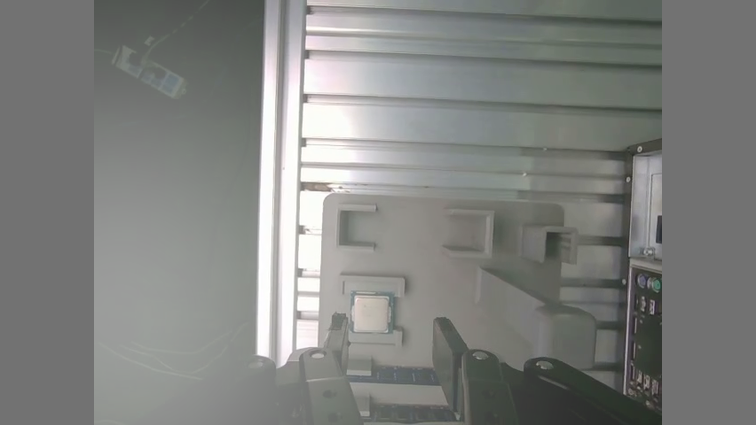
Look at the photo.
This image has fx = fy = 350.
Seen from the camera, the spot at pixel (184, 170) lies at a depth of 113.1 cm.
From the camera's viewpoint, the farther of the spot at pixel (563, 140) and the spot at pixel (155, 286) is the spot at pixel (155, 286).
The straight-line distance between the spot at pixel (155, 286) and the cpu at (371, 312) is 112.8 cm.
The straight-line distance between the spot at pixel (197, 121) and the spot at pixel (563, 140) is 112.7 cm.
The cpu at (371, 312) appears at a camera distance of 30.5 cm.
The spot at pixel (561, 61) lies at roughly 31.7 cm from the camera.
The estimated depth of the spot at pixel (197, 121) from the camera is 112.3 cm.
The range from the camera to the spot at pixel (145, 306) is 115.5 cm.
